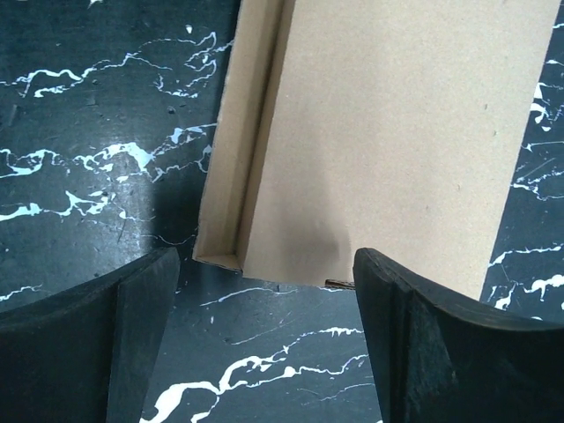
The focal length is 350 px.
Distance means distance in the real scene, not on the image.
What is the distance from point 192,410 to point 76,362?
0.475 feet

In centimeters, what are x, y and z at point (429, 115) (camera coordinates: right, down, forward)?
(7.0, -4.7, 16.4)

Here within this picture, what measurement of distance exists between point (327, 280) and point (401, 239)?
0.139 ft

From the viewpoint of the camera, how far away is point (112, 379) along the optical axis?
0.306 ft

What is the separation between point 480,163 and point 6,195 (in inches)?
9.13

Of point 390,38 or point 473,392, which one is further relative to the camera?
point 390,38

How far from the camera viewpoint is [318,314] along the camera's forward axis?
20.4cm

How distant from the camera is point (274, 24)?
16.9cm

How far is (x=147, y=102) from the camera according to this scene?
0.169 metres

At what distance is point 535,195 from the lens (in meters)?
0.221

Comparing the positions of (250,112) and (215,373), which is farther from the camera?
(215,373)

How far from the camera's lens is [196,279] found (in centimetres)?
18.7

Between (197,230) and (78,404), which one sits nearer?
(78,404)

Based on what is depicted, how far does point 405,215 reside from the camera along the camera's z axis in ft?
0.554

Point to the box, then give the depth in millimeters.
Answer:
(397, 115), 161 millimeters

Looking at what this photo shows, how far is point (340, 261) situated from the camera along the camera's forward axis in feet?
0.544

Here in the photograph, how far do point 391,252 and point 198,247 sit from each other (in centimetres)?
9.5

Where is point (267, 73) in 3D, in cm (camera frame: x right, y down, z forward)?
(-0.8, -7.0, 17.1)
